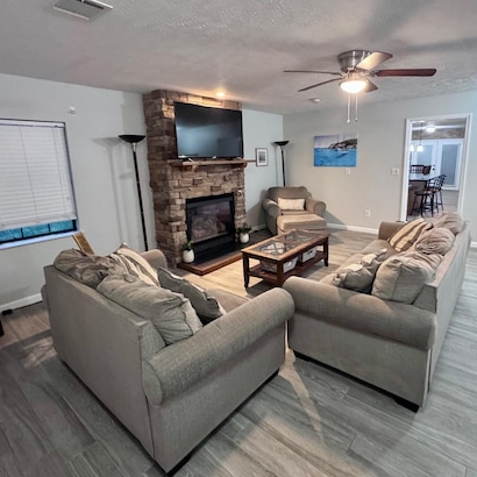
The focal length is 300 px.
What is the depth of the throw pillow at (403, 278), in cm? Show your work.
Endpoints: (374, 278), (433, 278)
Real size ≈ 34.2 cm
Apparent size = 433 − 374 = 59 px
Depth = focal length × real size / apparent size = 300 × 34.2 / 59 = 173.9 cm
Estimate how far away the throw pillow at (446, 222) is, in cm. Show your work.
Endpoints: (435, 217), (463, 227)
Real size ≈ 29.2 cm
Apparent size = √((463 − 435)² + (227 − 217)²) = 30 px
Depth = focal length × real size / apparent size = 300 × 29.2 / 30 = 292.0 cm
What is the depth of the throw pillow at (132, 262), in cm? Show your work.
Endpoints: (117, 248), (159, 285)
Real size ≈ 37.6 cm
Apparent size = √((159 − 117)² + (285 − 248)²) = 56 px
Depth = focal length × real size / apparent size = 300 × 37.6 / 56 = 201.4 cm
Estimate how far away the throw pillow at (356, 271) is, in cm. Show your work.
Endpoints: (385, 248), (363, 293)
Real size ≈ 31.7 cm
Apparent size = √((385 − 363)² + (293 − 248)²) = 50 px
Depth = focal length × real size / apparent size = 300 × 31.7 / 50 = 190.2 cm
